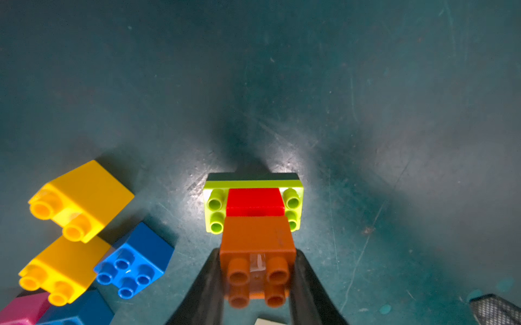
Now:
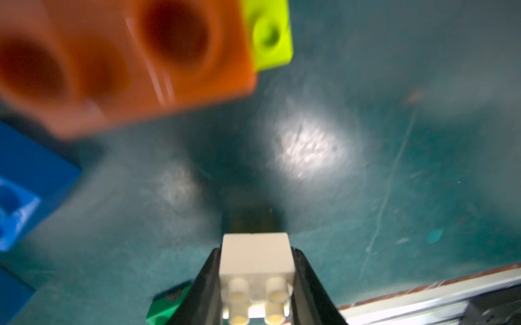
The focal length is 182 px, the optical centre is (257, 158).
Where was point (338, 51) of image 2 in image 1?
[325, 207]
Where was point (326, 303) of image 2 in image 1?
on the gripper
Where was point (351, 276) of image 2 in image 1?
out of view
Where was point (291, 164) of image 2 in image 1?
hidden
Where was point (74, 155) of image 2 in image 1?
[173, 241]
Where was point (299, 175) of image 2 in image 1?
hidden
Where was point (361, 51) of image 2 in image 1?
[338, 208]
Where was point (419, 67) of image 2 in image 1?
[369, 217]
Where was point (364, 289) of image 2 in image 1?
out of view
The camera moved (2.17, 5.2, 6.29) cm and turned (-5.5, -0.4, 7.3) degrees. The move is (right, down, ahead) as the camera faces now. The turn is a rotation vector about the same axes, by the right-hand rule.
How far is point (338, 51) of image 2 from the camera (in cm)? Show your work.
In image 1: (325, 207)
Lens distortion: small, but non-square pixels can throw off triangulation
Depth by eye ≈ 6.9 cm
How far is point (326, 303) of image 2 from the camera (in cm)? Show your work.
In image 1: it moves with the camera, so can't triangulate
Depth by eye ≈ 6.2 cm
